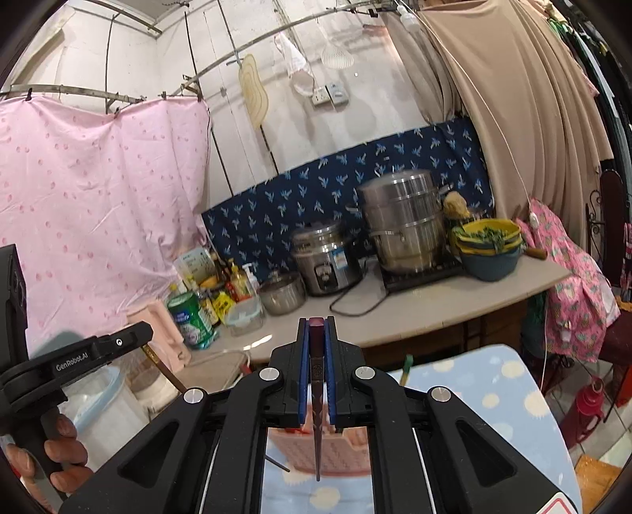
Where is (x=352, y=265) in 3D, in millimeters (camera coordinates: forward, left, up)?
(937, -132, 0)

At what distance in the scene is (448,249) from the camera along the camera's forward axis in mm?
824

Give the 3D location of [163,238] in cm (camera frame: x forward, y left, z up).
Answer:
(95.5, 70.3, 12.3)

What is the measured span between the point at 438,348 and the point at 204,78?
1804 mm

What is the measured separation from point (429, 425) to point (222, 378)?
657 millimetres

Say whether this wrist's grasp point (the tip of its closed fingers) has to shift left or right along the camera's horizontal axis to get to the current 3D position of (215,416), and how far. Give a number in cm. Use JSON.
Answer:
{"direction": "left", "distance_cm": 3.3}

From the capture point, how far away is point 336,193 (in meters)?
1.07

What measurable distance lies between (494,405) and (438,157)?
39.59 inches

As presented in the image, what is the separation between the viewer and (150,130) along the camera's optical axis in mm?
814

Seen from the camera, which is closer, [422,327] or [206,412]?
[206,412]

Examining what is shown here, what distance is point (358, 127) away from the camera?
106.2 centimetres

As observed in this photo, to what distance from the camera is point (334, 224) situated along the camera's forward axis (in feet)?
2.97

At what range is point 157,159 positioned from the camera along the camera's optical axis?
2.866ft

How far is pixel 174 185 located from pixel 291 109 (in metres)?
0.69

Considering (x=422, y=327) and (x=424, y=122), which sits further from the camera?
(x=424, y=122)

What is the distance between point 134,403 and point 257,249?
3.265 ft

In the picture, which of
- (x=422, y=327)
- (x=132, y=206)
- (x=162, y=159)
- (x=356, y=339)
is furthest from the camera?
(x=162, y=159)

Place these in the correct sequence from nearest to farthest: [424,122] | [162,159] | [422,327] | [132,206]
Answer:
[422,327], [132,206], [162,159], [424,122]

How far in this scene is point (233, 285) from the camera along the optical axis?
1088 mm

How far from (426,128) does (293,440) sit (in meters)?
1.19

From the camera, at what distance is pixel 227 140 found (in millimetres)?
1160

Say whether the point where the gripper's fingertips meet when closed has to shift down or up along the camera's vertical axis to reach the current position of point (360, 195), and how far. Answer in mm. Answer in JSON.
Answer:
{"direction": "up", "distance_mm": 275}

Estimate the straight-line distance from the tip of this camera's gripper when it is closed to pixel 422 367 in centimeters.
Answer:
46.9

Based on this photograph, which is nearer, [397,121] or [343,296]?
[343,296]

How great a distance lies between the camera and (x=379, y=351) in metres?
0.71

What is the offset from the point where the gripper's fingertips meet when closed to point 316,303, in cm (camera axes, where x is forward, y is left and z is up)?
(80.0, 0.7, -10.6)

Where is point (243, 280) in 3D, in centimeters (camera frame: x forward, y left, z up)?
(109.4, 34.4, -7.1)
